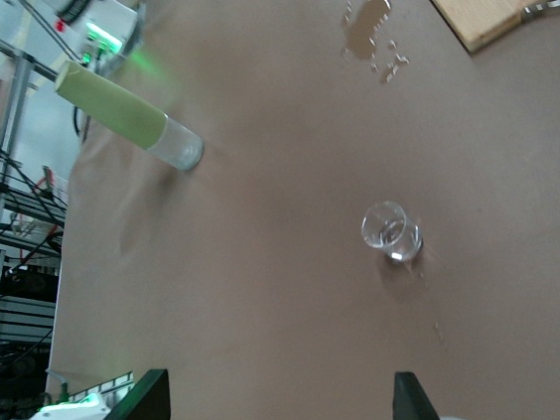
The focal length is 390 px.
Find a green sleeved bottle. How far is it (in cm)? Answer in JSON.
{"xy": [129, 121], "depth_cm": 59.3}
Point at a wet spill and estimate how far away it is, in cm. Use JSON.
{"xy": [367, 33], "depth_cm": 56.3}
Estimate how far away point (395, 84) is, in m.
0.508
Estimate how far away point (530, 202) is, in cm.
37.5
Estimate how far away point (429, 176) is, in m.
0.442
